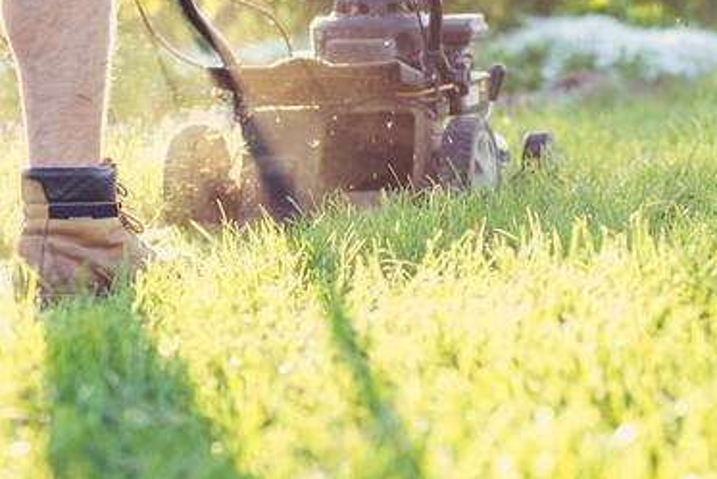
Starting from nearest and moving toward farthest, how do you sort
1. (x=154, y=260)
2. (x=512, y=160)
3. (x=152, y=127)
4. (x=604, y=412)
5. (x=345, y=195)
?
1. (x=604, y=412)
2. (x=154, y=260)
3. (x=345, y=195)
4. (x=512, y=160)
5. (x=152, y=127)

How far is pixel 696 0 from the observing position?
16.2 m

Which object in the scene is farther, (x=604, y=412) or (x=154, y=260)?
(x=154, y=260)

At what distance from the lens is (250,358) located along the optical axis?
5.31 feet

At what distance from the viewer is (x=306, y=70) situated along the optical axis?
316cm

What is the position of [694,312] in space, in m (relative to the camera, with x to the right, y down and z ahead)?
(0.44, 0.09, 1.73)

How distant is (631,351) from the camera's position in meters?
1.60

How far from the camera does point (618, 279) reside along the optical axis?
191cm

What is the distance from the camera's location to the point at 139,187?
146 inches

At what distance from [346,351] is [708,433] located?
1.55 feet

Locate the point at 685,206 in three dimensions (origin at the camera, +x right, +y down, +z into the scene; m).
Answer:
(0.67, -0.07, 2.75)

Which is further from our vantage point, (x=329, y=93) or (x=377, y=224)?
(x=329, y=93)

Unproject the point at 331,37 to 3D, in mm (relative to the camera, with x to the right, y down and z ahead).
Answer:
(-67, -512, 3469)

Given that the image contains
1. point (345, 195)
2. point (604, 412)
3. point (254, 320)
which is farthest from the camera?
point (345, 195)

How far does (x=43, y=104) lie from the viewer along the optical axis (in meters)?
2.13

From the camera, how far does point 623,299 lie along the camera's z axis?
177cm

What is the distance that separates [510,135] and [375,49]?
177 cm

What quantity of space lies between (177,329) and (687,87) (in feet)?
24.3

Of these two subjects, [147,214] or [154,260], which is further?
[147,214]

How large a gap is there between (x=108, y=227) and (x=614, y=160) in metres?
1.96

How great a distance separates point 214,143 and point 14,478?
205cm

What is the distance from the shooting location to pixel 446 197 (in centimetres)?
283

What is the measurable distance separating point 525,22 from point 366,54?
964 centimetres
